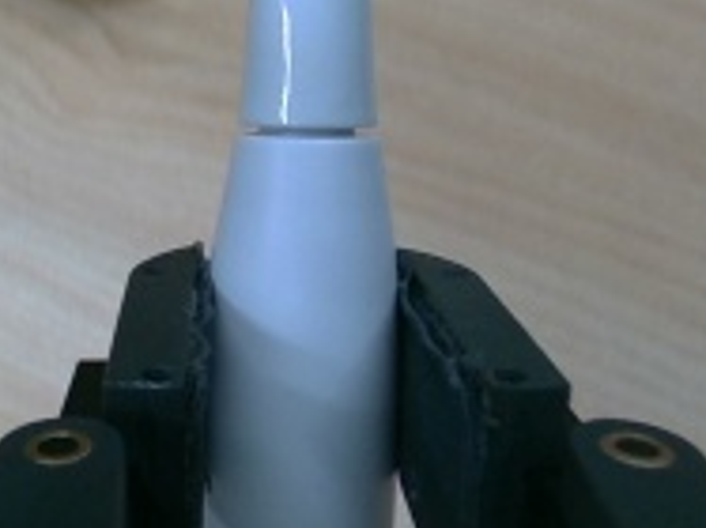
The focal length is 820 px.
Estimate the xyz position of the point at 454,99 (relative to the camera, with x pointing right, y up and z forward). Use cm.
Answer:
(2.7, 4.6, 23.6)

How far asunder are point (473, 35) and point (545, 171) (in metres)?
0.050

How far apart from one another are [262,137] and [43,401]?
0.134m

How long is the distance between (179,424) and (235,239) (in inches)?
0.97

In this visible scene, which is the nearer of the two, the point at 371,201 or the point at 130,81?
the point at 371,201

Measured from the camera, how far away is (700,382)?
0.201 metres

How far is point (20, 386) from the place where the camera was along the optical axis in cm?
19.6

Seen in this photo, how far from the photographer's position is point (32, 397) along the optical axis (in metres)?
0.195

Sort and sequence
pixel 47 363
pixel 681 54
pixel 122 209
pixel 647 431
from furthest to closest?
pixel 681 54, pixel 122 209, pixel 47 363, pixel 647 431

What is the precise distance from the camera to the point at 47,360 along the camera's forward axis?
0.199m

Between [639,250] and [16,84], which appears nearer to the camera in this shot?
[639,250]

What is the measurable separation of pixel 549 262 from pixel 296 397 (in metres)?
0.137

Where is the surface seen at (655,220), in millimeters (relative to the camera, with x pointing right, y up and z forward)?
(74, 11, 220)

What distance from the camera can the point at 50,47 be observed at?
0.245 metres

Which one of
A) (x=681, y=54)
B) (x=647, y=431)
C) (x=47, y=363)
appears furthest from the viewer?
(x=681, y=54)

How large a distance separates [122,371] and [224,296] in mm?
20

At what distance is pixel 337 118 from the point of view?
0.088 meters

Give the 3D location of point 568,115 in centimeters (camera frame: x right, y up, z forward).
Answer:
(5.7, 4.1, 23.4)

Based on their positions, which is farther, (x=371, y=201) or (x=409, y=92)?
(x=409, y=92)

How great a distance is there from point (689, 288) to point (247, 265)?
15.3cm

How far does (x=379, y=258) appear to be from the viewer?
0.302ft

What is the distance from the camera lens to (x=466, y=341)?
82 millimetres

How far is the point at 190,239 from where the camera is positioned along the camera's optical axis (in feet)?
0.706
